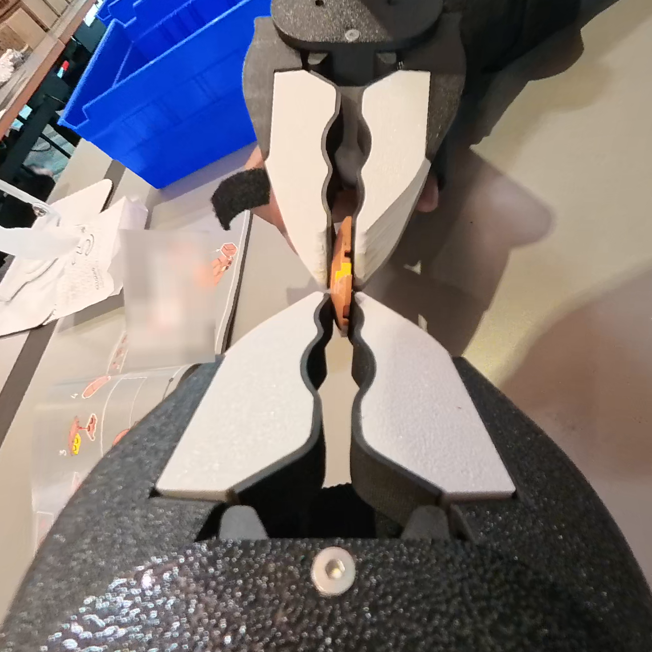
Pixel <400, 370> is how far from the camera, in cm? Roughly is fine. Approximately 9 cm.
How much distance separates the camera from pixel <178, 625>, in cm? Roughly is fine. Approximately 4 cm.
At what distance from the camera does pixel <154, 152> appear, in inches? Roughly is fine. Approximately 15 in.
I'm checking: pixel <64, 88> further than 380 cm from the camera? No.
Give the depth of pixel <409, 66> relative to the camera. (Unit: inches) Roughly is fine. Approximately 6 in.
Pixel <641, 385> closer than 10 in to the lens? Yes.
